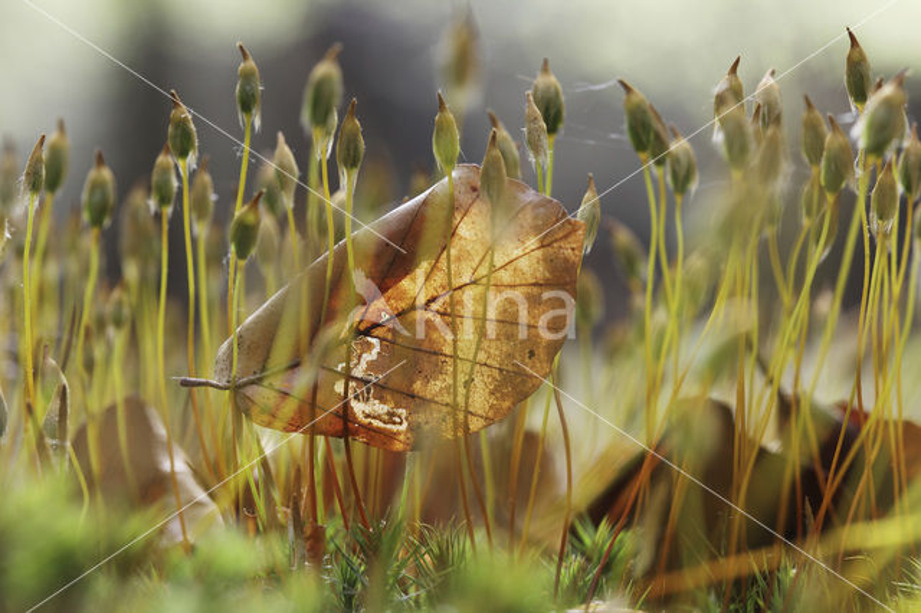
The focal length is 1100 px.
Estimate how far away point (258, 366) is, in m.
0.159
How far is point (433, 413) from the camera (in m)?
0.160
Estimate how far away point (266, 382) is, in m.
0.159
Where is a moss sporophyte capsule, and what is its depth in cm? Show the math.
Position in the image: (323, 91)
Endpoints: (314, 128), (337, 43)
Size in the image = sqrt((337 - 314)**2 + (128 - 43)**2) = 88 px
Actual size ~ 1.2 cm
Distance from the camera = focal length * actual size / size in the image = 1100 * 1.2 / 88 = 15.0 cm
